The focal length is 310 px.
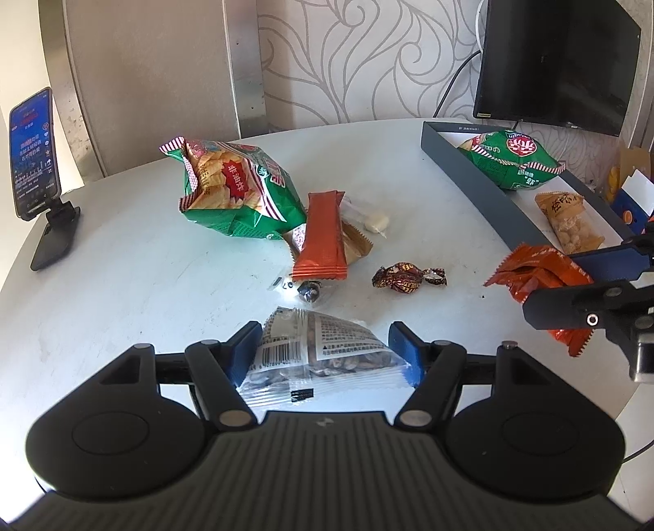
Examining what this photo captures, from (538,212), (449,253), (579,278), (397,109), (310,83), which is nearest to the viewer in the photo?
(579,278)

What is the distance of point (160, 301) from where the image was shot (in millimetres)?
218

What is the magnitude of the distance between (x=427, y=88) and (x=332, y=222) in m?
0.56

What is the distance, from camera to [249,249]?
10.21 inches

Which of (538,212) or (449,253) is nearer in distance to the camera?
(449,253)

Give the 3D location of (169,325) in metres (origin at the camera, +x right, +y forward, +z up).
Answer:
(-0.117, 0.202, -0.052)

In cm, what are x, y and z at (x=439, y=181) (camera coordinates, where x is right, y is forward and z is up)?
(13.5, 33.9, 8.8)

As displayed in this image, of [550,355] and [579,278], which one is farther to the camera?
[550,355]

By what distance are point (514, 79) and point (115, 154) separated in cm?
86.4

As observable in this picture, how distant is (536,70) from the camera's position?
19.97 inches

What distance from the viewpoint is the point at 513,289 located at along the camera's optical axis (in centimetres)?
12.7

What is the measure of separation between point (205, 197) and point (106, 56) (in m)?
0.43

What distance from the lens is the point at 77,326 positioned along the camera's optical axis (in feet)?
0.64

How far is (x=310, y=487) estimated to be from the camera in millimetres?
39

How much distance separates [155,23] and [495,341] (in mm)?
601

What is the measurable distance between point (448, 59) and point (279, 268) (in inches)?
24.73

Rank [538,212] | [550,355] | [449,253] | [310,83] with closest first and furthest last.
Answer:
[550,355] < [449,253] < [538,212] < [310,83]

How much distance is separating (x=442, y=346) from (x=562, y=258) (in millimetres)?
86

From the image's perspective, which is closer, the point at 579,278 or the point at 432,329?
the point at 579,278

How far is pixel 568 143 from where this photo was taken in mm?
812

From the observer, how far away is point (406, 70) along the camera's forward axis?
550mm

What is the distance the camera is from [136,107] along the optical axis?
0.41 meters

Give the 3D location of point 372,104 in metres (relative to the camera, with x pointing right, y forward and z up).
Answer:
(0.100, 0.590, 0.323)
